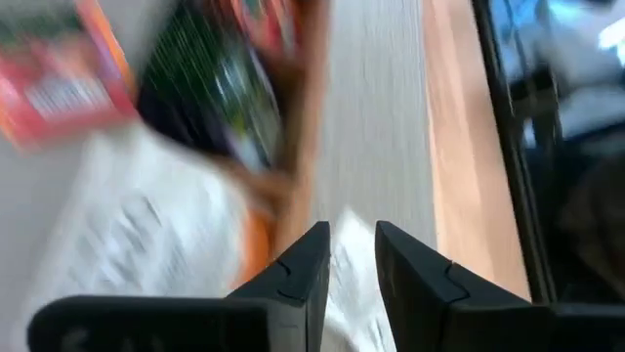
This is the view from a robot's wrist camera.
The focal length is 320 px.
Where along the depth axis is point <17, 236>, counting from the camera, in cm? 14.0 cm
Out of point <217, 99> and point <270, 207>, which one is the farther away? Point <270, 207>
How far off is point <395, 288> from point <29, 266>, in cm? 16.0 cm
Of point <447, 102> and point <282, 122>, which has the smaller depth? Point <282, 122>
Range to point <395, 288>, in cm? 7.6 cm
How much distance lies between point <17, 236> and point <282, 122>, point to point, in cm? 13.6 cm
